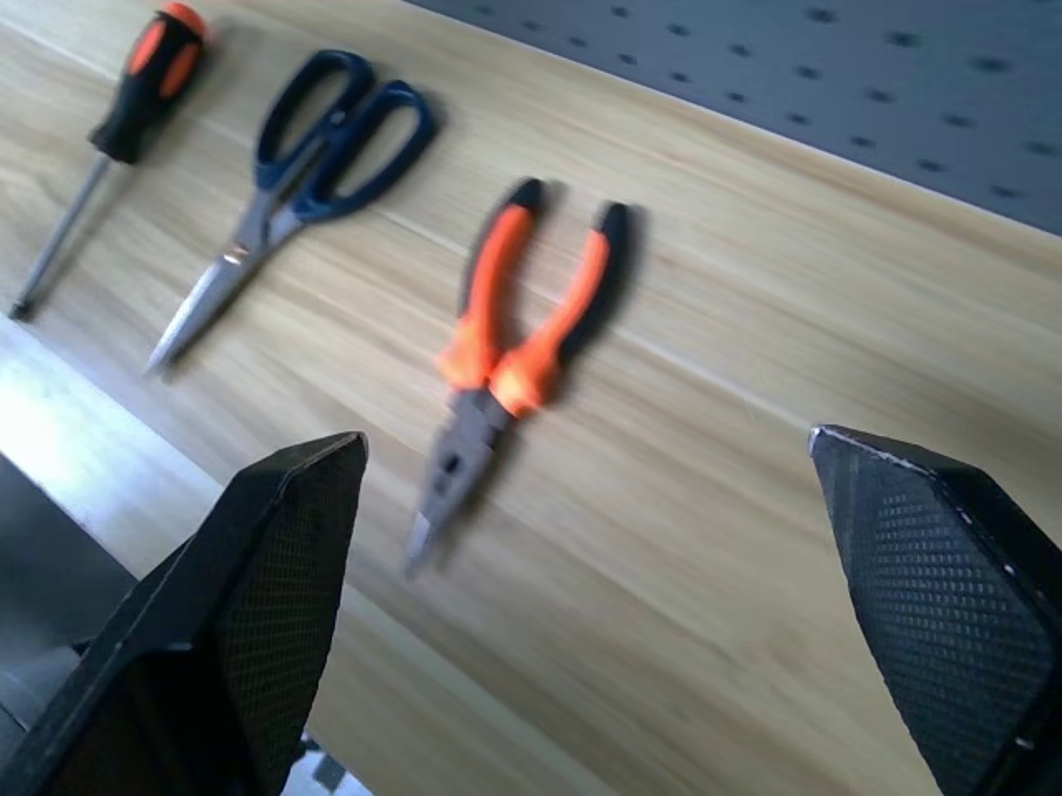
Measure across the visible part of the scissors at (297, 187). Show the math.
Actual size ≈ 16.7 cm
Edges: (147, 367), (382, 86)
Apparent size = √((382 − 147)² + (367 − 86)²) = 366 px
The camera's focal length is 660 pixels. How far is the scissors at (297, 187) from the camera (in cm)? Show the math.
Depth = focal length × actual size ÷ apparent size = 660 × 16.7 ÷ 366 = 30.1 cm
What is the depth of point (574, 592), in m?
0.221
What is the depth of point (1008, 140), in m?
0.205
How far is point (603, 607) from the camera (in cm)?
21.7
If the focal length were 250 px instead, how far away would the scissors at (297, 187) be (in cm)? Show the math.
Depth = focal length × actual size ÷ apparent size = 250 × 16.7 ÷ 366 = 11.4 cm
